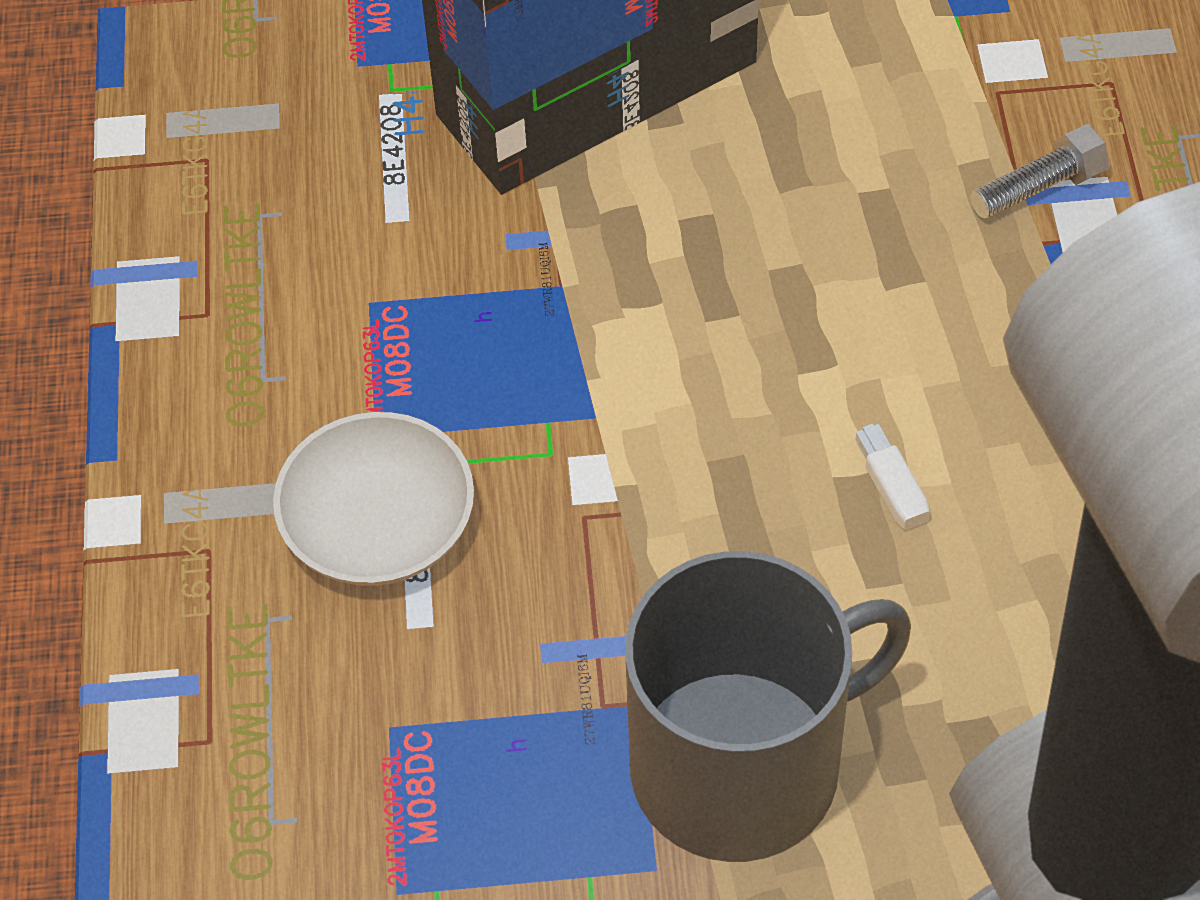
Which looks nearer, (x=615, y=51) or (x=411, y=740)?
(x=411, y=740)

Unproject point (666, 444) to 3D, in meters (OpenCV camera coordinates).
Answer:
(0.031, -0.003, 1.218)

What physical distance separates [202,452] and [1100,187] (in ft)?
1.529

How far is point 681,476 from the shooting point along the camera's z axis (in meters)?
1.208

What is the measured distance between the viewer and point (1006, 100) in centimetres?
132.8

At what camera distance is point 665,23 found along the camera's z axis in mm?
1275

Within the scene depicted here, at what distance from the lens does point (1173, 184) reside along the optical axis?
129.5cm

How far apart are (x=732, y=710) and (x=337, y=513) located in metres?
0.209

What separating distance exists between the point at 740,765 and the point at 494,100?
1.252 ft

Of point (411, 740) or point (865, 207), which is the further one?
point (865, 207)

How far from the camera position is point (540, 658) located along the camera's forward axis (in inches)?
45.59

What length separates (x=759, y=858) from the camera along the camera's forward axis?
43.34 inches

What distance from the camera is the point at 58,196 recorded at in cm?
208.8

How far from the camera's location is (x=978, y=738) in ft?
3.708

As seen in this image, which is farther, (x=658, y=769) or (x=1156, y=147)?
(x=1156, y=147)

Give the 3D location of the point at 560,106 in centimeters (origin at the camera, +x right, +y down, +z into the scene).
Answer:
(-2.0, -17.0, 127.6)

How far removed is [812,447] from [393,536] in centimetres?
20.2

